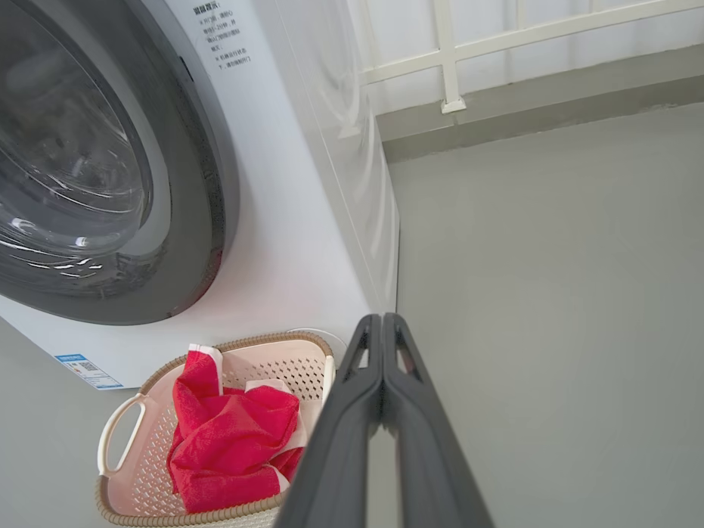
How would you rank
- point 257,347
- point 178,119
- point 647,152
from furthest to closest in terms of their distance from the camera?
point 647,152 → point 257,347 → point 178,119

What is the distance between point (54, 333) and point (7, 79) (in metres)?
0.431

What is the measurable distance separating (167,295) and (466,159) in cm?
97.5

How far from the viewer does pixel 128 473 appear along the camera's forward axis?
1.572 feet

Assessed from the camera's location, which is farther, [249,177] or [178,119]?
[249,177]

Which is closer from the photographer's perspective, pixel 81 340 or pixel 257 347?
pixel 257 347

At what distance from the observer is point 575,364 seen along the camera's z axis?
0.536 m

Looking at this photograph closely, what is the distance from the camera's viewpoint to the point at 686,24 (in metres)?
1.159

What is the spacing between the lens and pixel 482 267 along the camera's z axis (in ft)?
2.511

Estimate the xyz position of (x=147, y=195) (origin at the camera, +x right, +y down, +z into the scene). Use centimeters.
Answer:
(-21.7, -7.2, 40.7)

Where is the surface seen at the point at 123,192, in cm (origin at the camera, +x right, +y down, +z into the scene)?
(-29.1, -9.0, 49.0)

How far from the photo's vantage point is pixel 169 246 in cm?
43.6

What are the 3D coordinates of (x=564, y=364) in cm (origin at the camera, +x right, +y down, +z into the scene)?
(32.7, 15.4, 54.1)

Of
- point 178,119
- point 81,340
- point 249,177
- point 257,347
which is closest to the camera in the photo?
point 178,119

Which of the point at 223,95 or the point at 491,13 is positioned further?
the point at 491,13

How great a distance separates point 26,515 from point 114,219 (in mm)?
565

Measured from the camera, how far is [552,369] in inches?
21.31

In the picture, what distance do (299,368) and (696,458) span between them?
20.98 inches

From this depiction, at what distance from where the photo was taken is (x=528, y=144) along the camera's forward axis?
1125mm

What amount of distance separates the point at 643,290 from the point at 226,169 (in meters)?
0.679

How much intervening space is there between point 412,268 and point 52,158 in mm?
632

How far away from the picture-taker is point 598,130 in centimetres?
108.2

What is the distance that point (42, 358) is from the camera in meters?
0.969
